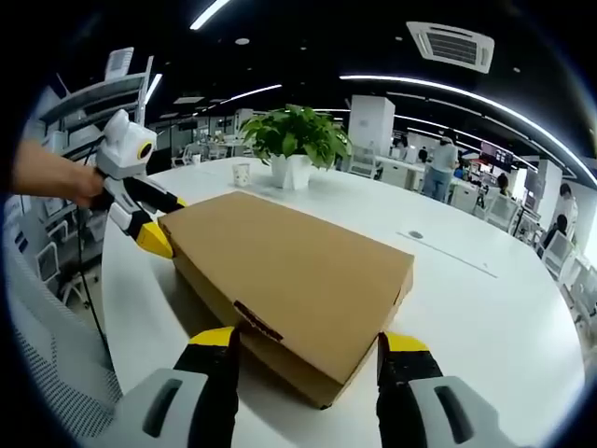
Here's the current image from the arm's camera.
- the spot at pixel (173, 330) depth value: 17 centimeters.
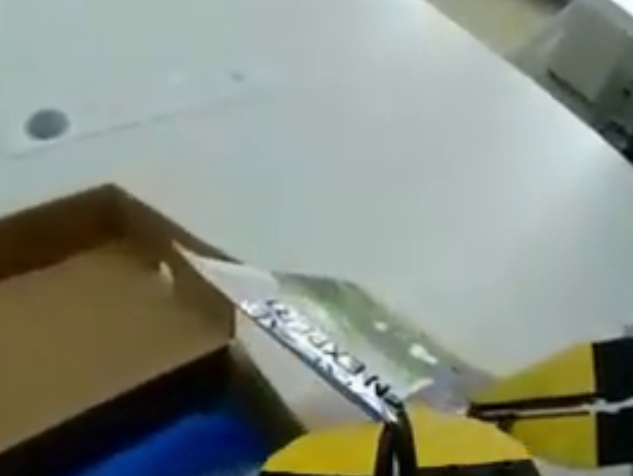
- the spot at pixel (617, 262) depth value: 49 centimeters.
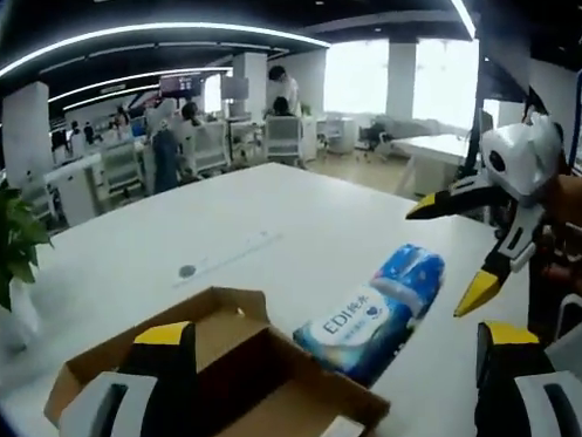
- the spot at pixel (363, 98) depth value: 486 centimeters.
